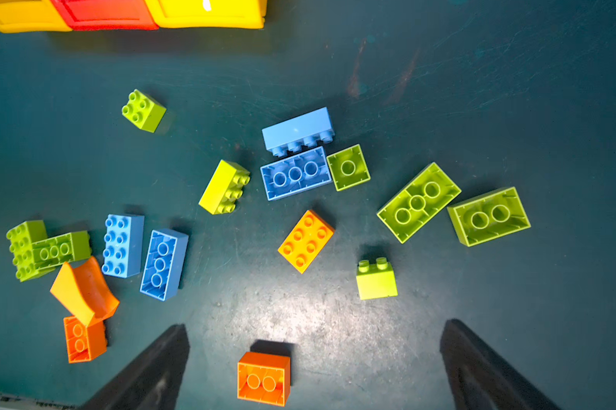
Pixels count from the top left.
Query: Along the approach axis, how far is the yellow bin at 186,0 ahead of the jaws in inches?
Result: Around 9.7 inches
Query: how do i move the hand so it points straight at the orange square brick at 85,339, left/right and up/down
In inches, please.
Result: 9.8 inches to the left and 7.5 inches down
Query: Side of the yellow bin at 186,0 with respect to the end effector: left or right?
Result: Left
Query: Give me the side offset to the small green brick at 431,191, measured from the fingertips. In inches, please.
Result: 4.5 inches to the right
Query: So if I just push forward from here, do I pass within 1.8 inches of the orange lego at 302,246?
Result: No
Query: I want to know how far the orange square brick at 85,339 is from the camera. In inches, please.
Result: Around 11.8 inches
Query: Give me the range from the camera to the small green brick at 431,191. In inches, please.
Result: Around 9.0 inches
